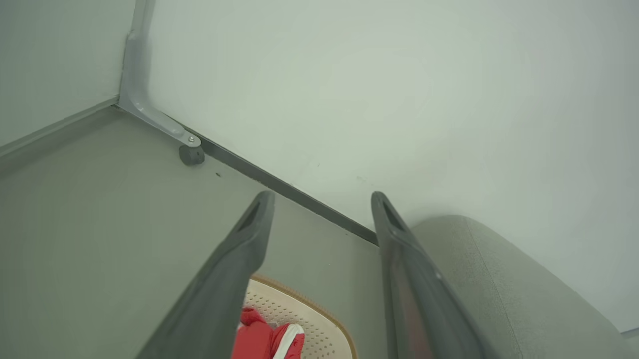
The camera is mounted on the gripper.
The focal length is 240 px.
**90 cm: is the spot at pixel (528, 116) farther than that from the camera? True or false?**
False.

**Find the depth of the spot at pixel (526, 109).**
53.3 cm.

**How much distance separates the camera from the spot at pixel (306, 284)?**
62.7 cm.

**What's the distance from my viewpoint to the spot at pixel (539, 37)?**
44.6 cm.

